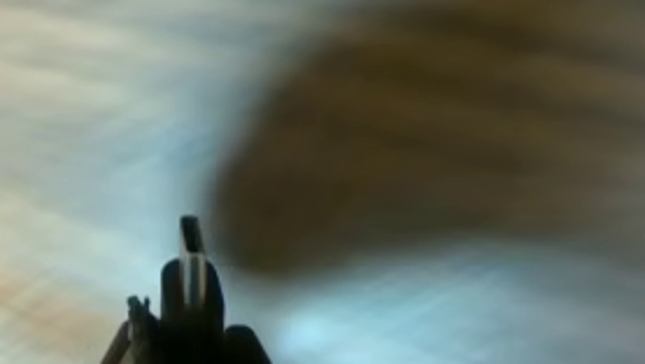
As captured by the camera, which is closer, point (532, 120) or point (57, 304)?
point (532, 120)

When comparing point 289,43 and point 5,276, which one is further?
point 5,276

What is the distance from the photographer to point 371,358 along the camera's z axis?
10.5cm

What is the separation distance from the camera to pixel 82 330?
0.372 feet

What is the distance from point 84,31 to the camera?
0.285 ft

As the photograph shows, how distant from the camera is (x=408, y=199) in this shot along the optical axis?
91 mm

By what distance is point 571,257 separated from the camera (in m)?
0.091

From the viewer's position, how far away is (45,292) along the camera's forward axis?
11.1 centimetres

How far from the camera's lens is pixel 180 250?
10.2 cm

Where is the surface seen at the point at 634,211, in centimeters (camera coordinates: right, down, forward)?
(3.3, 0.3, 8.7)

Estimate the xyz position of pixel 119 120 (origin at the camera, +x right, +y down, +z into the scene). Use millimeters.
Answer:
(-25, -8, 93)

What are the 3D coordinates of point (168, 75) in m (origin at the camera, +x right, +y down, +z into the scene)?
(-0.018, -0.013, 0.088)

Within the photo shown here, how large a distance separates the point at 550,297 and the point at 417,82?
0.100ft

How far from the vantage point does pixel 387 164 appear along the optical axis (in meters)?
0.089

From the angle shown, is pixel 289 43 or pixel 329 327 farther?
pixel 329 327

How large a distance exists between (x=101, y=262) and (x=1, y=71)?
0.100 ft

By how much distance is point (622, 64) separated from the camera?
0.258 ft
